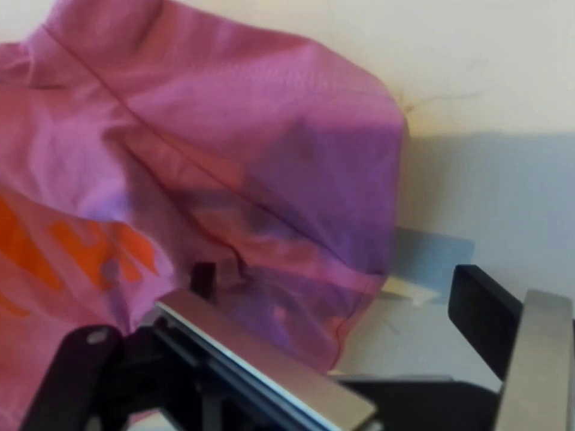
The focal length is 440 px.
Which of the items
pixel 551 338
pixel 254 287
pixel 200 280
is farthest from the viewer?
pixel 254 287

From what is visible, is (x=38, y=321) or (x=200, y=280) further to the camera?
(x=38, y=321)

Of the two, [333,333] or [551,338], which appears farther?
[333,333]

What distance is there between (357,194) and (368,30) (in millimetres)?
51

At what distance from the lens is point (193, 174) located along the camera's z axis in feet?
0.51

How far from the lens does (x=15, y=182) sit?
0.522 ft

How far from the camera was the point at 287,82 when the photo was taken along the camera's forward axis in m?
0.14

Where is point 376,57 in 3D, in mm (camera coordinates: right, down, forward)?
(27, -48, 137)

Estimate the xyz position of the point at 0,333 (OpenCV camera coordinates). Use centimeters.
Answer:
(-13.6, 5.6, 19.8)

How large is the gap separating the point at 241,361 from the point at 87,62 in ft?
0.39

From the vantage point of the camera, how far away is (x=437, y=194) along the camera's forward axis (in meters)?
0.15

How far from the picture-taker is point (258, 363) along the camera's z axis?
87 mm

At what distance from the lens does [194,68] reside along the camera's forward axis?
0.15 metres

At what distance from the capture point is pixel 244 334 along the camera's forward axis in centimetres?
9.7

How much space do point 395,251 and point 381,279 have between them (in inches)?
0.47

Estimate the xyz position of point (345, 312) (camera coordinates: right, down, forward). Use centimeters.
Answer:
(2.1, 3.6, 16.3)

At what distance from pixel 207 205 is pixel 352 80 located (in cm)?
6.6

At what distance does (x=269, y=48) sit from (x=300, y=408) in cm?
11.0

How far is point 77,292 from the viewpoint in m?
0.18

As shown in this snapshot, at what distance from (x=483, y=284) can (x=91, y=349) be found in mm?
109

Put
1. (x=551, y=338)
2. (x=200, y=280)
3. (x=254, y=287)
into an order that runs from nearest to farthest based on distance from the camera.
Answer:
(x=551, y=338) < (x=200, y=280) < (x=254, y=287)

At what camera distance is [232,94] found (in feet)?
0.48
